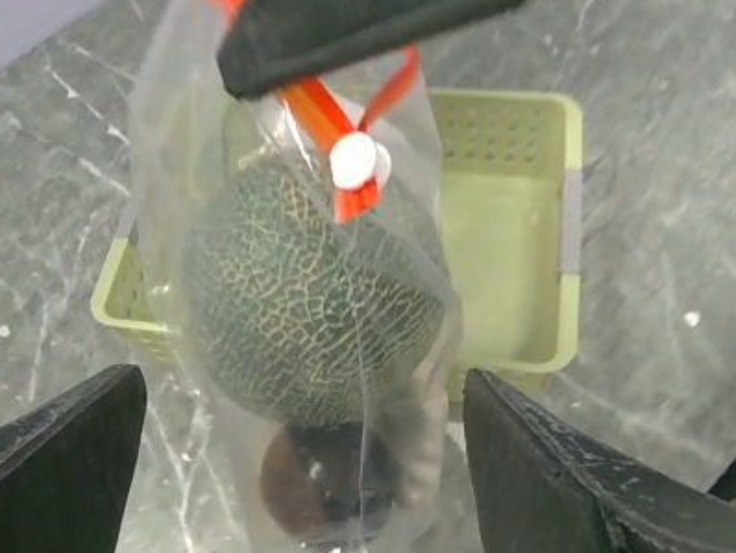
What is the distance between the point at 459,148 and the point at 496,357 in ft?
0.538

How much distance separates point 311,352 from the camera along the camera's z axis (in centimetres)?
24.1

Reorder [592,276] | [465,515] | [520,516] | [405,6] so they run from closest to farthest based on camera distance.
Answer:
[520,516]
[405,6]
[465,515]
[592,276]

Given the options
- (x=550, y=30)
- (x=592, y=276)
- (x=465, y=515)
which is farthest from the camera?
(x=550, y=30)

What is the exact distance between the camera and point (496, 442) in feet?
0.392

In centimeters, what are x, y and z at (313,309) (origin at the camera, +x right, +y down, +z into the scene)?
(-1.8, 1.1, 23.2)

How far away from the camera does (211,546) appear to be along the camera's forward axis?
444 millimetres

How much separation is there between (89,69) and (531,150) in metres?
0.427

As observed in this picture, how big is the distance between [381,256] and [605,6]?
53.7cm

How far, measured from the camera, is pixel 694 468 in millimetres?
445

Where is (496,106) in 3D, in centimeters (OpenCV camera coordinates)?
(8.9, -11.8, 51.3)

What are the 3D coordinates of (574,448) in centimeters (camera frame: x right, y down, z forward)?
(3.0, 2.5, 10.7)

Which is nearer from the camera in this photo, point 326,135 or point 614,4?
point 326,135

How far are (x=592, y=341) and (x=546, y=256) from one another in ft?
0.234

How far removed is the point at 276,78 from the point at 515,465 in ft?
0.397

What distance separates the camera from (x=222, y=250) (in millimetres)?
233

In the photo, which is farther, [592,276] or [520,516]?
[592,276]

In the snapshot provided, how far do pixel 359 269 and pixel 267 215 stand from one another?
0.033 metres

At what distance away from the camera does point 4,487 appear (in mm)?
82

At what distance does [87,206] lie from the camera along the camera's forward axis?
0.598 metres

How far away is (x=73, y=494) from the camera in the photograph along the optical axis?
0.104m

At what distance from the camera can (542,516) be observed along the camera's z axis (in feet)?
0.312

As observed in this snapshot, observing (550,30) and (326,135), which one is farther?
(550,30)
